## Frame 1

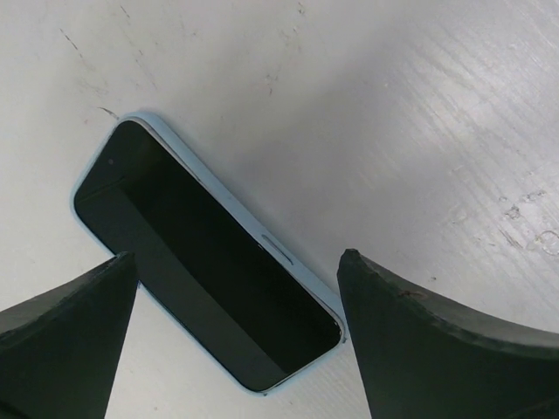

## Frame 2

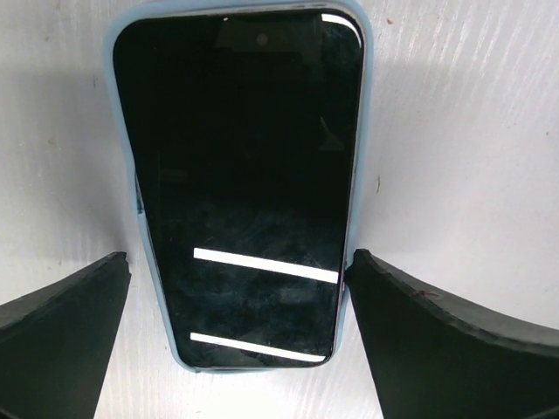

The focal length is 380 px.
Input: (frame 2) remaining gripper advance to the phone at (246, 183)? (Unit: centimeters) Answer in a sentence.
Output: The remaining forward travel before the fingers are even with the phone at (246, 183) is 0.8 cm.
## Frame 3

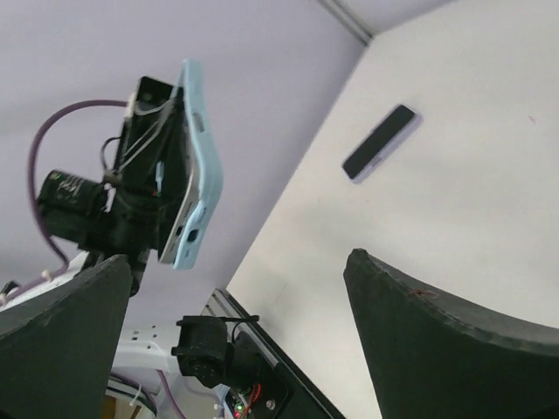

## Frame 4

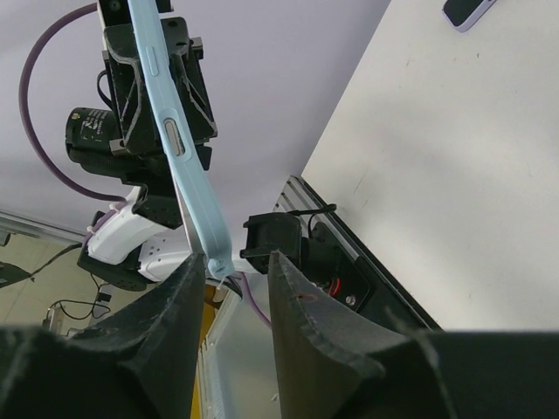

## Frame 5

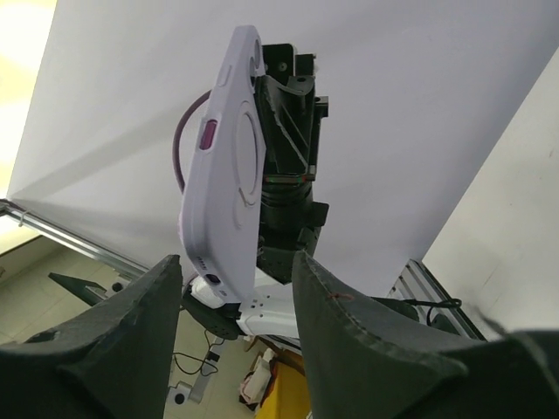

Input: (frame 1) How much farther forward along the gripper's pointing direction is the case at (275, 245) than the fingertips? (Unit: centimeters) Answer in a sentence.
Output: Counting only the direction the gripper points, the case at (275, 245) is ahead of the jaw tips by 2.6 cm.
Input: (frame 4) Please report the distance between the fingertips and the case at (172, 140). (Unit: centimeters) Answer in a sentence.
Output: From the fingertips, the distance to the case at (172, 140) comes to 5.6 cm.
